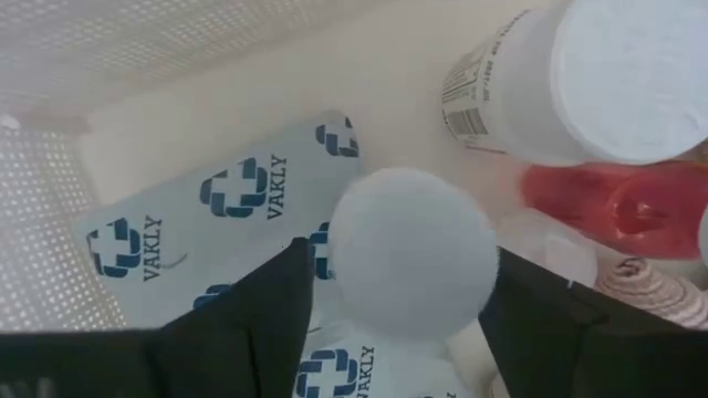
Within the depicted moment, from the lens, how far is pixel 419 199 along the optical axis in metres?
0.07

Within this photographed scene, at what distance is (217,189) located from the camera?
0.13 metres

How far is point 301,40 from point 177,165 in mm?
81

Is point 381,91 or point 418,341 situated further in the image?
point 381,91

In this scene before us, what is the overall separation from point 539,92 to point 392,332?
0.213 feet

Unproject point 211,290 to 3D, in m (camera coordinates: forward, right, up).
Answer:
(0.134, -0.053, -0.034)

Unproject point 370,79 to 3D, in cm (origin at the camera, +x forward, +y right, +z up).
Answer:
(16.0, 0.8, 5.3)

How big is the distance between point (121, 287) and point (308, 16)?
133mm

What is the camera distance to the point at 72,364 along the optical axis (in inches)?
1.34

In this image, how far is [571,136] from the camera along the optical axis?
83 mm

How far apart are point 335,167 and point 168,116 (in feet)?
0.29

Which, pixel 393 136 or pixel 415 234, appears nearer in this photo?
pixel 415 234

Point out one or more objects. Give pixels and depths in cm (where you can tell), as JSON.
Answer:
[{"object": "white bottle cap", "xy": [365, 260], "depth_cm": 7.4}, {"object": "beige roll", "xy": [653, 290], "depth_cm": 15.1}, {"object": "larger white bottle", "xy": [599, 76], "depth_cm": 7.8}, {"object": "red bottle", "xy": [614, 205]}]

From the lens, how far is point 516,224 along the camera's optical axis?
155mm

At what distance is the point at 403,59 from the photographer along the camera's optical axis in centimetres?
15.9

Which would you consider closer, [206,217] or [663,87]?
[663,87]

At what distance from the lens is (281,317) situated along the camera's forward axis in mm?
72

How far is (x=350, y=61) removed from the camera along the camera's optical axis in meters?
0.16
